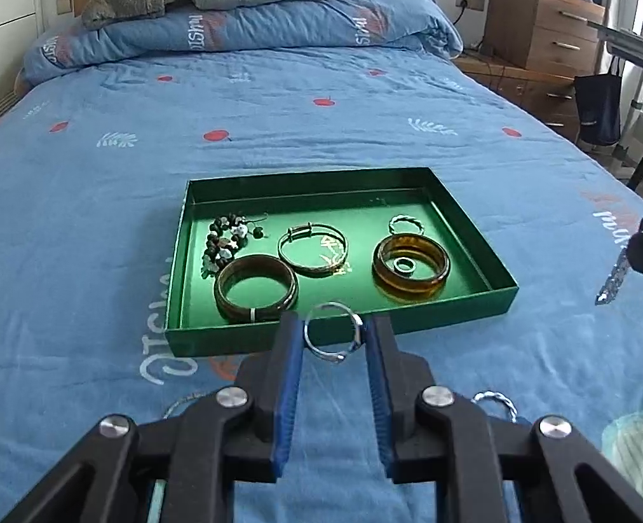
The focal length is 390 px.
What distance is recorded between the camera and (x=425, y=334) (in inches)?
12.54

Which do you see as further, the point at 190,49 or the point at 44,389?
the point at 190,49

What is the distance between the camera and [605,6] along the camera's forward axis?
1.28 m

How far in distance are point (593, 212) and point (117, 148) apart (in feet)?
2.48

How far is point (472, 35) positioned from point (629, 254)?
2041 mm

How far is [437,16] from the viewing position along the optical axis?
3.760 feet

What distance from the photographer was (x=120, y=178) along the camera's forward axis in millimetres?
488

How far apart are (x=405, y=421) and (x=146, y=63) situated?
4.037ft

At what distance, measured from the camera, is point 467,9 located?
5.169 ft

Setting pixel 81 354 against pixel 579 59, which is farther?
pixel 579 59

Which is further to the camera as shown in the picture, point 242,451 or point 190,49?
point 190,49

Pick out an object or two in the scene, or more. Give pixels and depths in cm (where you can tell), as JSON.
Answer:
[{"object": "shiny metal bangle", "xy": [312, 250]}, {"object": "translucent amber bangle", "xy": [410, 268]}, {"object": "green tray", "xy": [474, 236], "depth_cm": 38.3}]

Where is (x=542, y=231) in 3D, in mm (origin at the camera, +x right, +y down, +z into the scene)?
(279, -32, 435)

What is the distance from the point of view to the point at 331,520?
0.694 feet

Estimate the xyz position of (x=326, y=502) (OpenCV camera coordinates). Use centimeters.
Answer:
(0.2, 15.8, 22.1)

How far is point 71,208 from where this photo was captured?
0.43 meters

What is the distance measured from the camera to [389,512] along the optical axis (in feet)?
0.70

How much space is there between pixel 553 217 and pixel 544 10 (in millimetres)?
1463
